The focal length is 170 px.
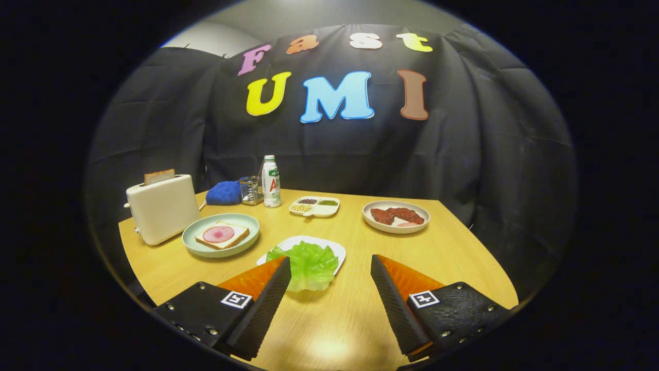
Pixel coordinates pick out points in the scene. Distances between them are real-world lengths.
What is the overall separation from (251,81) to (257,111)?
206 millimetres

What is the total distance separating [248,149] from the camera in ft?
2.530

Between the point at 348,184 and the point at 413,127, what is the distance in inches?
14.71

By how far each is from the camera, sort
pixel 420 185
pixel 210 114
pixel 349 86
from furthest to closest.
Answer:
1. pixel 210 114
2. pixel 420 185
3. pixel 349 86

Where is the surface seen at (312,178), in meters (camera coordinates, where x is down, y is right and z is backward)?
(-0.072, -0.098, -0.737)

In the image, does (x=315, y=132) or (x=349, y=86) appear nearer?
(x=349, y=86)

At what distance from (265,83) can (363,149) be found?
1.958ft

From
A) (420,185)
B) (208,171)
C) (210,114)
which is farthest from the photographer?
(208,171)

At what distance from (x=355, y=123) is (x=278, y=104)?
36.7 centimetres

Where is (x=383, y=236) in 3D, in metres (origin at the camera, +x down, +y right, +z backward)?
(0.111, 0.107, -0.345)

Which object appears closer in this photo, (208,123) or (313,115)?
(313,115)

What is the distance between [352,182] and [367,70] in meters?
0.523

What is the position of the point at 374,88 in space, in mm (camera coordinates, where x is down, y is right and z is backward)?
(-431, 146, -490)

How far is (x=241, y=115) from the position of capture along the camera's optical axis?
2.292 ft

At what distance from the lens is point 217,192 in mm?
502

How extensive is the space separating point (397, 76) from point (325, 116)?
34.2 centimetres

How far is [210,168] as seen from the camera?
0.915m

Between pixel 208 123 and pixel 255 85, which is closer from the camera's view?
pixel 255 85

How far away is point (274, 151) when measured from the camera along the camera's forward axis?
735mm

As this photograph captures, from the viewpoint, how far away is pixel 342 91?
1.743ft

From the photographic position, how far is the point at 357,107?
0.551 meters

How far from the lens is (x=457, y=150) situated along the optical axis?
0.523 m

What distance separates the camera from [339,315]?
0.150 meters
